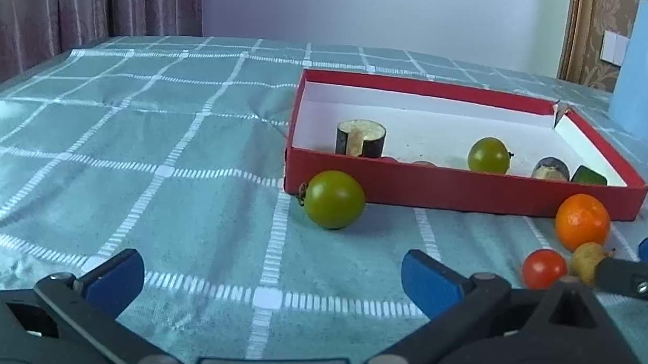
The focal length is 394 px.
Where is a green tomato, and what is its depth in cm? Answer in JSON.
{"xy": [333, 199], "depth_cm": 21.7}
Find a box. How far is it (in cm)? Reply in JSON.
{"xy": [453, 194], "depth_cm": 23.9}
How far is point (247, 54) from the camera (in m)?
0.553
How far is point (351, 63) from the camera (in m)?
0.568
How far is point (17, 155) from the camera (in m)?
0.280
